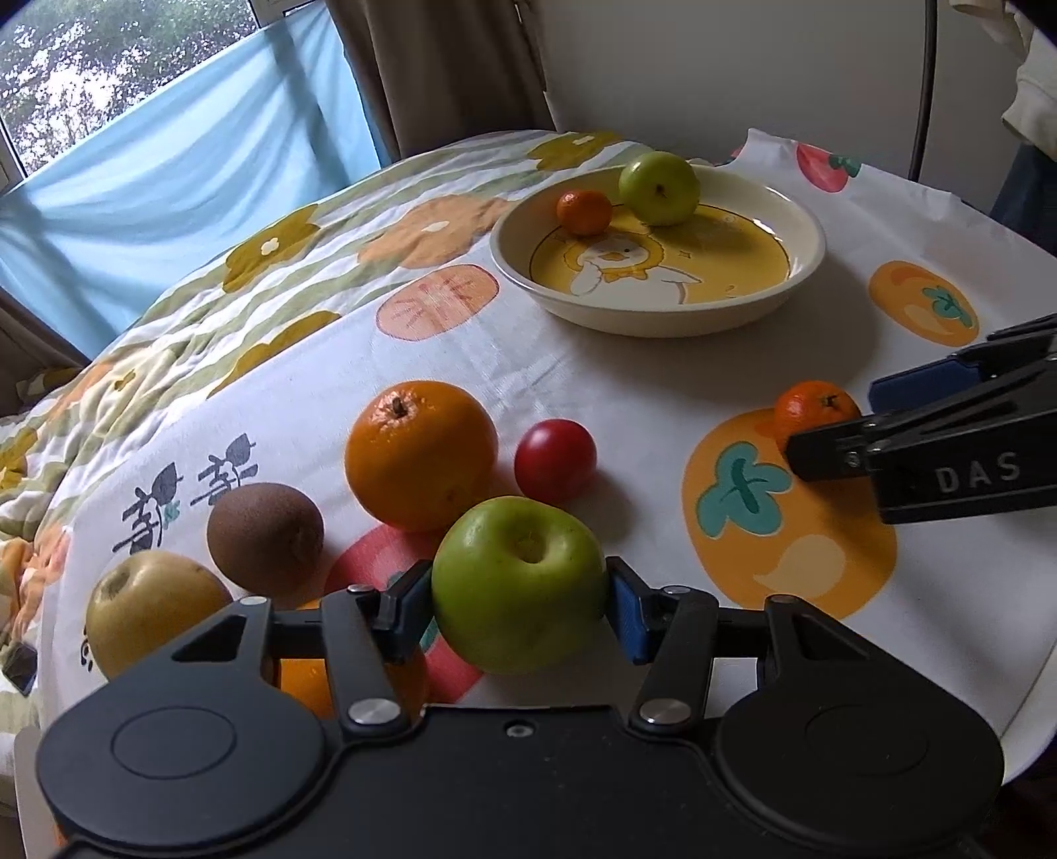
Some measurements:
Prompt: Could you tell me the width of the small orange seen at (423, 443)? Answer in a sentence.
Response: It's about 5.5 cm across.

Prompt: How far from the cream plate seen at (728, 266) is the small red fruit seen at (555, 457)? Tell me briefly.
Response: 17.7 cm

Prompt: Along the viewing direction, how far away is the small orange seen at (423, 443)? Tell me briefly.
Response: Looks like 17.0 cm.

